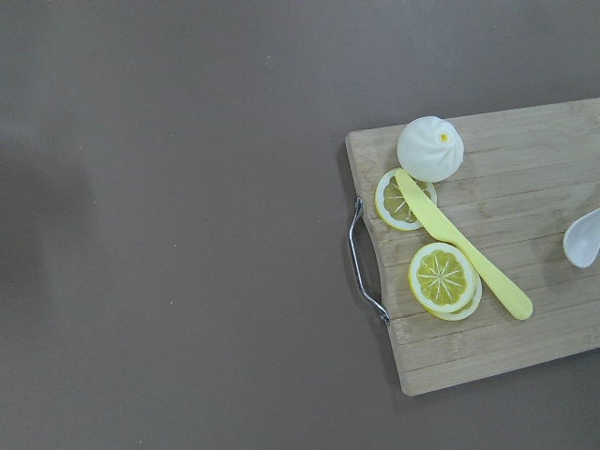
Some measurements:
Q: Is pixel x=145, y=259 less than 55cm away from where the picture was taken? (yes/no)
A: yes
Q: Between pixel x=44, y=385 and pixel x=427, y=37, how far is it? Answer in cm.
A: 48.1cm
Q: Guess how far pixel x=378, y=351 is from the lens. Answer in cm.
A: 38.4cm
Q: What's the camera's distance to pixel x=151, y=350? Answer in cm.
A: 36.0cm
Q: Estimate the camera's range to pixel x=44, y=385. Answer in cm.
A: 34.4cm
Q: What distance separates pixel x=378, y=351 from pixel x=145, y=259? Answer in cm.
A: 21.7cm
